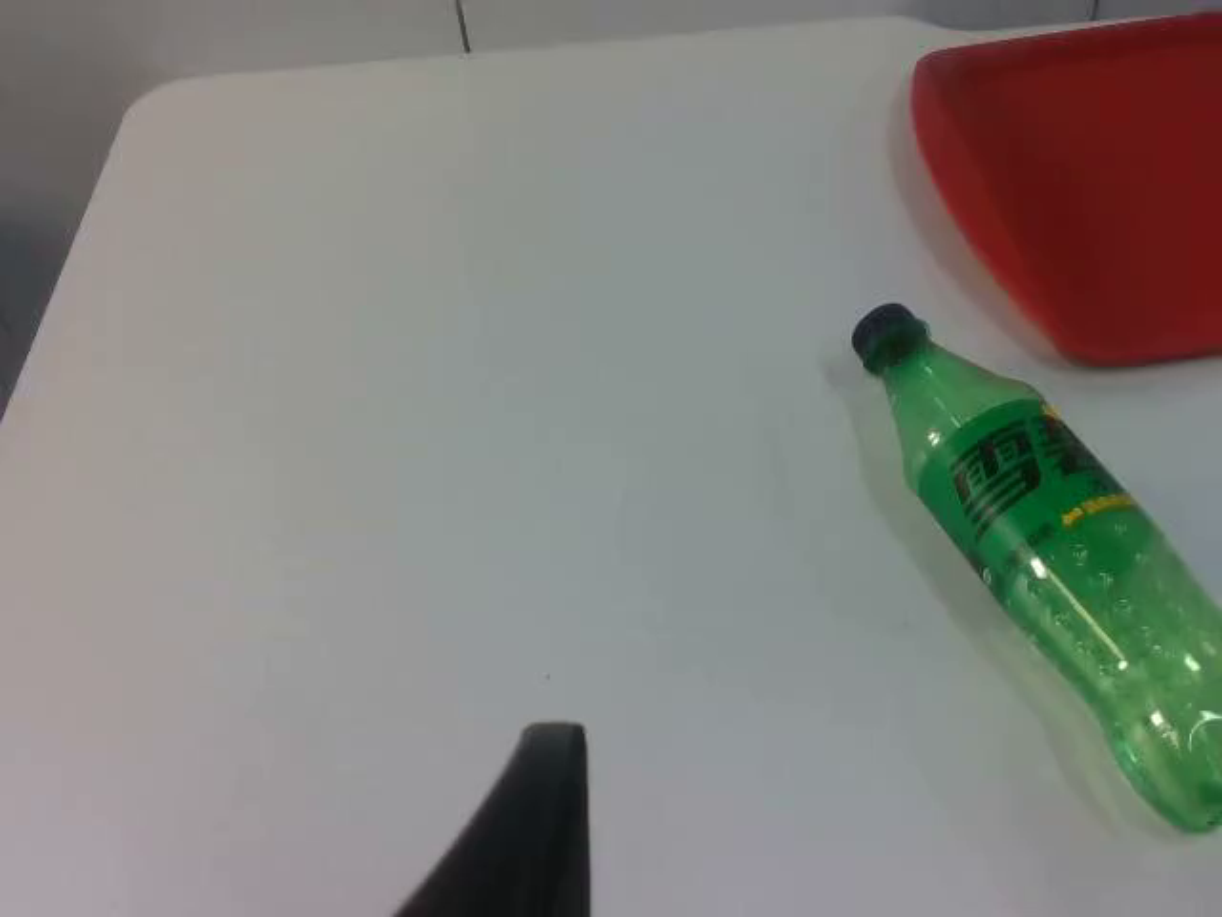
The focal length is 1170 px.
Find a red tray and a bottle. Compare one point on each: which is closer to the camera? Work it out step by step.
Red tray: pixel (1072, 144), depth ≈ 63.9 cm
Bottle: pixel (1054, 535), depth ≈ 41.4 cm
Compare the depths: 41.4 < 63.9
Closer: bottle
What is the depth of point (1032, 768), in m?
0.416
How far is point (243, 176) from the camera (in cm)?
68.3
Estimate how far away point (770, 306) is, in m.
0.579
